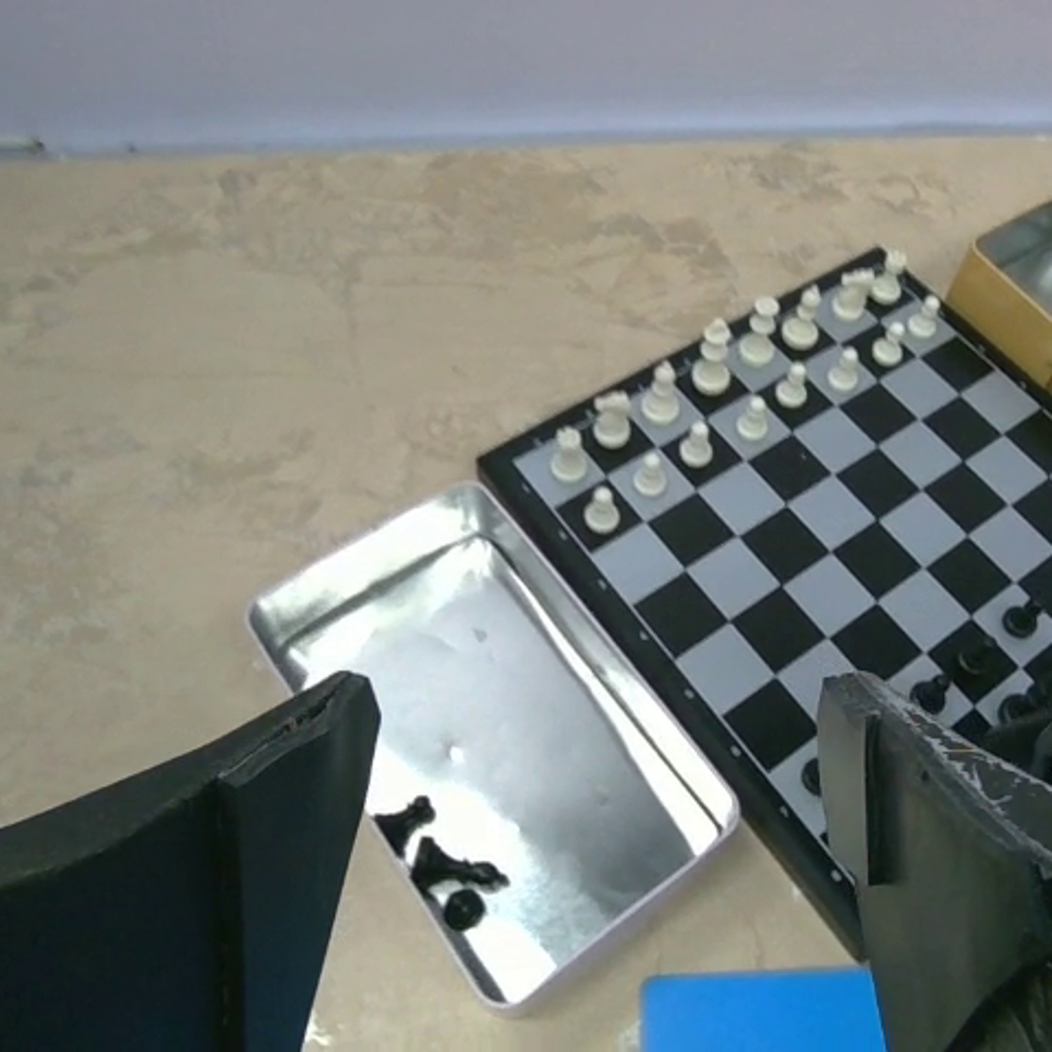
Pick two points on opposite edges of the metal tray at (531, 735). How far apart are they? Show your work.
True span ≈ 12.1 cm
Opposite edges: (377, 812), (621, 656)
Span in the image = √((621 - 377)² + (812 - 656)²) = 290 px
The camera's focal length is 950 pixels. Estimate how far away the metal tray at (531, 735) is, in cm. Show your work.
Distance from the camera = focal length × true span / span in the image = 950 × 12.1 / 290 = 39.6 cm
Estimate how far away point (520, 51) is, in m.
0.589
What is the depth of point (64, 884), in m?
0.069
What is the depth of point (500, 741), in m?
0.405
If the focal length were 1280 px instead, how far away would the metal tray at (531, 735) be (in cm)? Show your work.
Distance from the camera = focal length × true span / span in the image = 1280 × 12.1 / 290 = 53.4 cm
